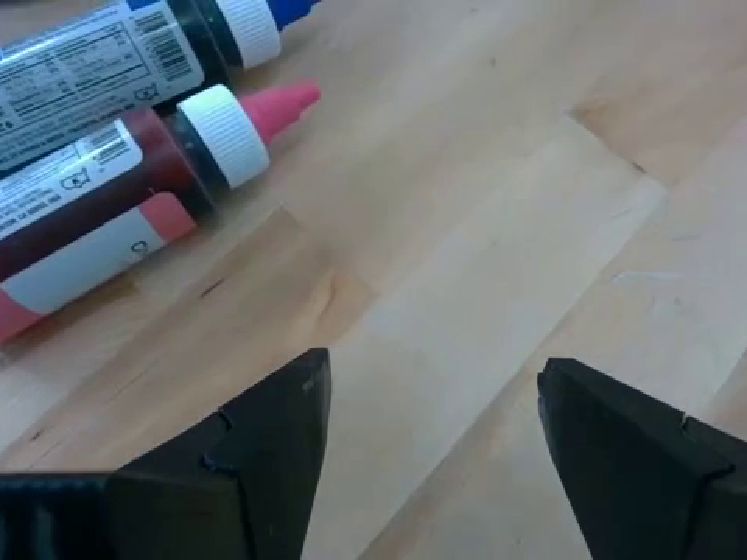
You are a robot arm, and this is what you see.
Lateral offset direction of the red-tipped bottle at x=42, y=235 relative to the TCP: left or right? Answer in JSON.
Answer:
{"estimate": "left"}
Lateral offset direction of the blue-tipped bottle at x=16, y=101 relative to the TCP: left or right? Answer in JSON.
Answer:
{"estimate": "left"}
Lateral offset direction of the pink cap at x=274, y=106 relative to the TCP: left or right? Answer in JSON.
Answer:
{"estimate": "left"}
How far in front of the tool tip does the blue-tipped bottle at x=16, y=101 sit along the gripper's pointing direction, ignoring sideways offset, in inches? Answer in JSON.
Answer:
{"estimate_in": 1.8}
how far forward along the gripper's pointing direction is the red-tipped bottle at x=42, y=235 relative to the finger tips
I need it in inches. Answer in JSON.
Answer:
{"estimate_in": 0.8}
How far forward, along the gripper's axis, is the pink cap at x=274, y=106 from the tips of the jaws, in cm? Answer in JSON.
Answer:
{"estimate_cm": 5.9}
